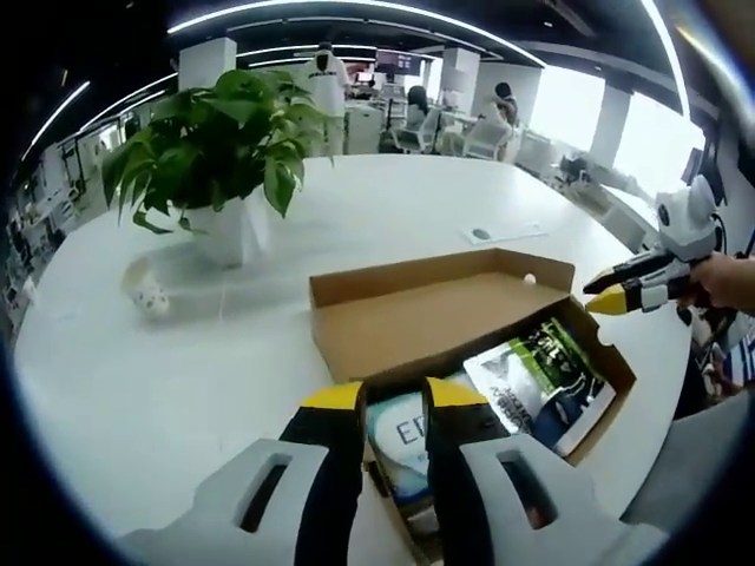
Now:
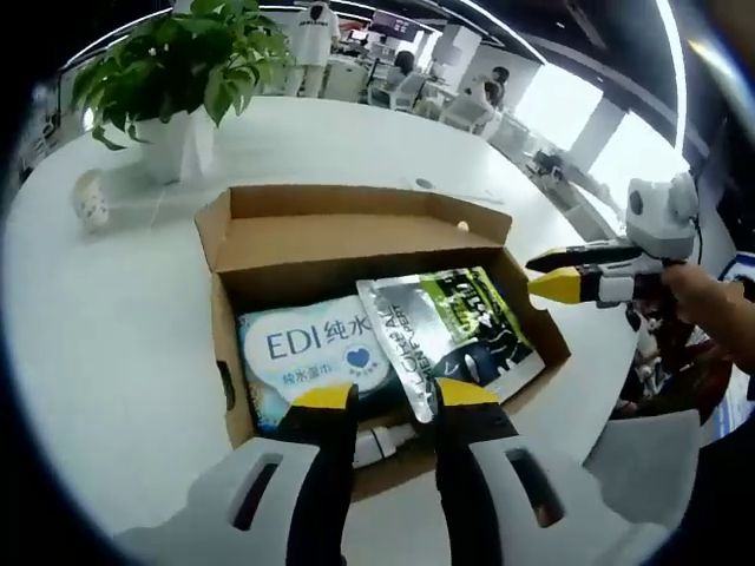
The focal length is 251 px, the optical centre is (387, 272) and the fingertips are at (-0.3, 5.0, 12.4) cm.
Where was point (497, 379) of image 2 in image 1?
[580, 416]
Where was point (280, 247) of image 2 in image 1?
[382, 336]
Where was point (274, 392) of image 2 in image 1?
[409, 470]
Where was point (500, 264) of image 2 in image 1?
[570, 312]
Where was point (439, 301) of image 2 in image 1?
[528, 361]
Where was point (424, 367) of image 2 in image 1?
[527, 422]
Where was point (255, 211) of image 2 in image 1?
[339, 298]
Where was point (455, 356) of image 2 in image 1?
[549, 406]
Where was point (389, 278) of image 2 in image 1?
[487, 351]
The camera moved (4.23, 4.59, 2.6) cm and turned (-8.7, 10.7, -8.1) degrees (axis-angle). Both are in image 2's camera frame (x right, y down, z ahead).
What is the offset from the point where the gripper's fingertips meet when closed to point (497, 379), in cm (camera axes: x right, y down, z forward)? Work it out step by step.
Same point in image 1: (580, 416)
Lens distortion: too large to triangulate
Estimated depth ≈ 18.6 cm
Right of the camera ≈ 9.4 cm
Down from the camera ≈ 9.1 cm
Offset = (right, down, depth) − fingertips = (9.4, 9.1, 18.6) − (-0.3, 5.0, 12.4) = (9.7, 4.1, 6.2) cm
Is that point where the fingertips would close? no
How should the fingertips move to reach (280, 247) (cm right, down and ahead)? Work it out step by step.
Same point in image 1: (382, 336)
Lens distortion: too large to triangulate
Estimated depth ≈ 19.1 cm
Right of the camera ≈ -8.8 cm
Down from the camera ≈ -2.1 cm
Offset = (right, down, depth) − fingertips = (-8.8, -2.1, 19.1) − (-0.3, 5.0, 12.4) = (-8.5, -7.1, 6.7) cm
Is that point where the fingertips would close? no
